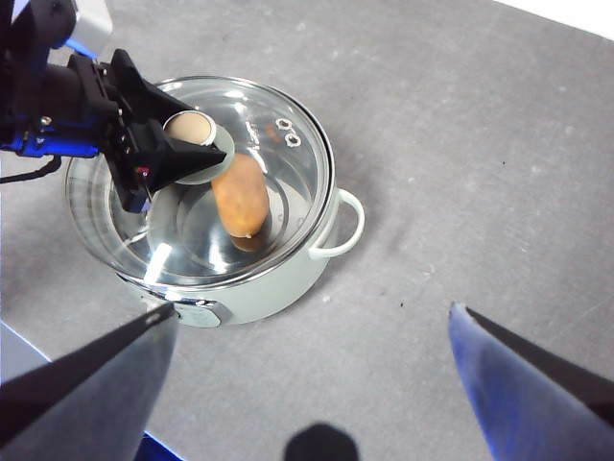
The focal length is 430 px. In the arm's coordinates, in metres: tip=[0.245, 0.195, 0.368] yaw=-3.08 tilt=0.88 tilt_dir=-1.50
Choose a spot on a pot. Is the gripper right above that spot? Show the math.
Pot: at (277, 288)
Going straight down, the gripper lands at: (312, 422)
Error right in the image ≈ -0.035 m
Error up in the image ≈ 0.106 m
Image right, in the arm's axes = (cos(yaw), sin(yaw)) = (cos(-3.08), sin(-3.08)) = (-0.998, -0.062)
Image up, in the arm's axes = (-sin(yaw), cos(yaw)) = (0.062, -0.998)
Move = error right · image right + error up · image up = -0.035 · (-0.998, -0.062) + 0.106 · (0.062, -0.998) = (0.042, -0.104) m
New position = tip + move = (0.245, 0.195) + (0.042, -0.104) = (0.287, 0.091) m
Distance to move = √(0.042² + (-0.104)²) = 0.112 m
Lined up (within 0.02 m)? 0.112 ≥ 0.02, so no
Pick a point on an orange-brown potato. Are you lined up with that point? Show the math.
Orange-brown potato: at (240, 198)
Going straight down, the gripper lands at: (312, 422)
Error right in the image ≈ -0.075 m
Error up in the image ≈ 0.195 m
Image right, in the arm's axes = (cos(yaw), sin(yaw)) = (cos(-3.08), sin(-3.08)) = (-0.998, -0.062)
Image up, in the arm's axes = (-sin(yaw), cos(yaw)) = (0.062, -0.998)
Move = error right · image right + error up · image up = -0.075 · (-0.998, -0.062) + 0.195 · (0.062, -0.998) = (0.087, -0.190) m
New position = tip + move = (0.245, 0.195) + (0.087, -0.190) = (0.332, 0.005) m
Distance to move = √(0.087² + (-0.190)²) = 0.209 m
Lined up (within 0.02 m)? 0.209 ≥ 0.02, so no
